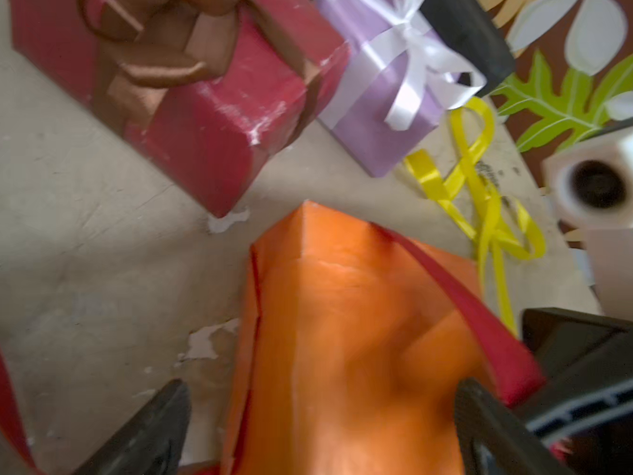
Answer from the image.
**Question:** Is a small leftward camera yaw a good way to centre the tied white bow at (435, 67)?
**Answer:** no

**Question:** A tray lid slides in from the camera's right side. Which is hidden first: the tied white bow at (435, 67) or the tied brown bow at (169, 23)?
**Answer:** the tied white bow

**Question:** If the two objects were actually the same size, which would look bigger in the image, the tied white bow at (435, 67) or the tied brown bow at (169, 23)?
**Answer:** the tied brown bow

